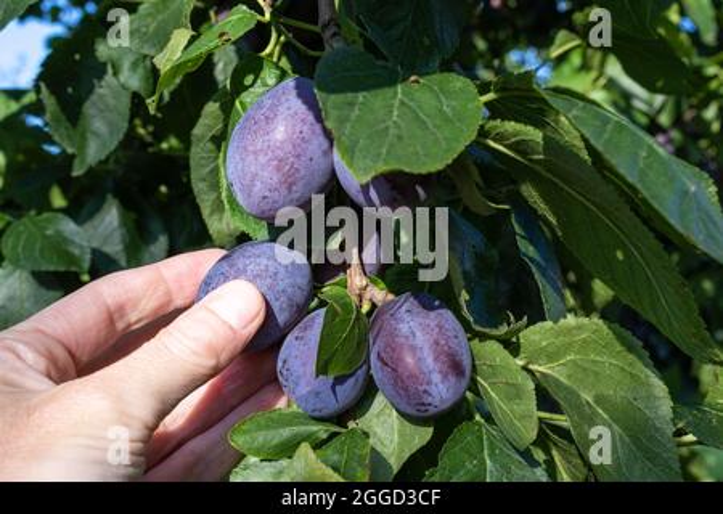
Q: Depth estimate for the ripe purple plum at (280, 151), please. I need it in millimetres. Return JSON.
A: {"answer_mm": 395}
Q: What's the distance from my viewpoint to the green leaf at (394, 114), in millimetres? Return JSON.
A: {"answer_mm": 368}
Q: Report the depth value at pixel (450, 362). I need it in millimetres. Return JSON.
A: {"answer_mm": 404}
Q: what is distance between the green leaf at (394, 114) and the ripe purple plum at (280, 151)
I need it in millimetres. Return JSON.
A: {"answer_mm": 45}
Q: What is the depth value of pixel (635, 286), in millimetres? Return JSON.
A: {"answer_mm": 398}
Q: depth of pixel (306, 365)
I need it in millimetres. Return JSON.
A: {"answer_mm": 419}
